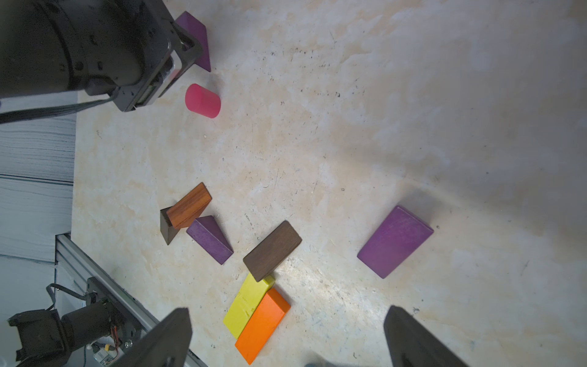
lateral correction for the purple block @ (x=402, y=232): Right
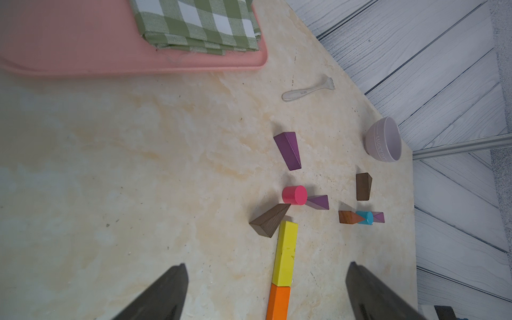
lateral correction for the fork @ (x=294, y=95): Right
